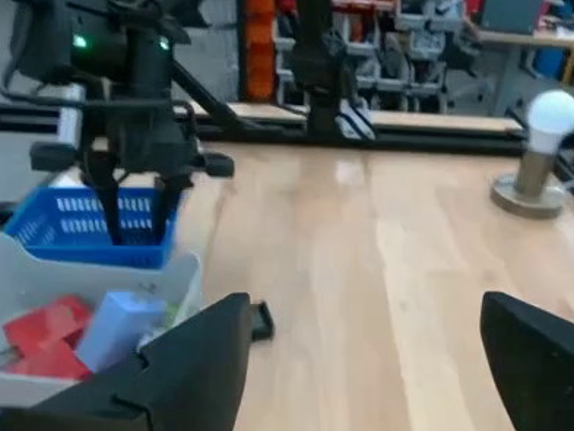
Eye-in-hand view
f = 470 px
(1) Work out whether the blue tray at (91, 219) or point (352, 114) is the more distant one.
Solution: point (352, 114)
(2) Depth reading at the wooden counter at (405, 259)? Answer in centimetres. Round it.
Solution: 53
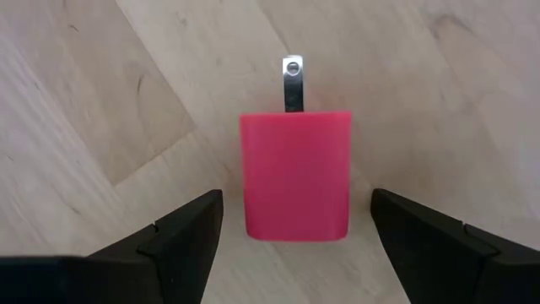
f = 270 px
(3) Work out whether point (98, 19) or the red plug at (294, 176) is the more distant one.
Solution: point (98, 19)
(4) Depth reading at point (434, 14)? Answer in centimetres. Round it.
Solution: 10
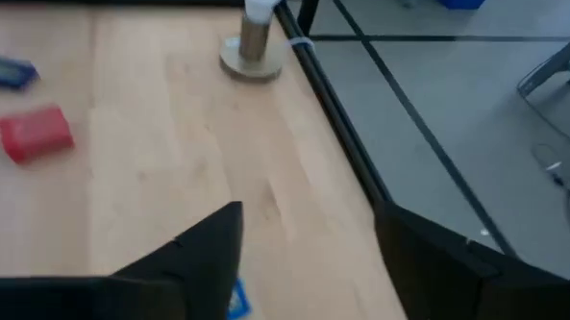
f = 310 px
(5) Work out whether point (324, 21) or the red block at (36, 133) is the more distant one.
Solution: point (324, 21)
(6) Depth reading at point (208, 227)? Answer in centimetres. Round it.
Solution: 8
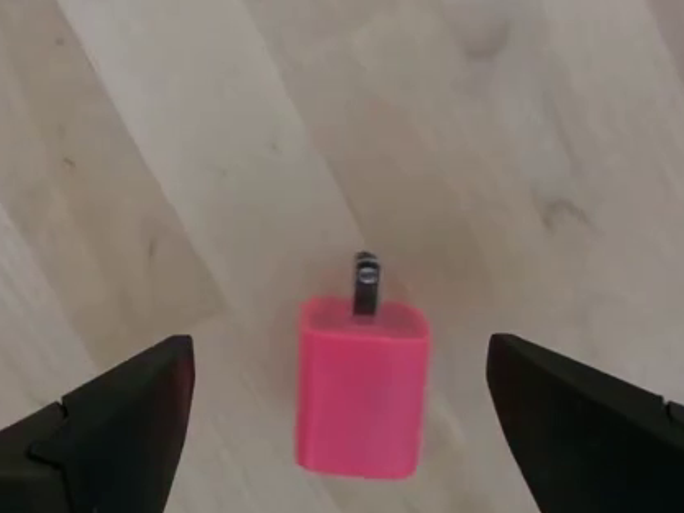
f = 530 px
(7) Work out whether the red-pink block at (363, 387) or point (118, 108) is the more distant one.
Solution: point (118, 108)
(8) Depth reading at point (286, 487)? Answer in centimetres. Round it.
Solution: 17
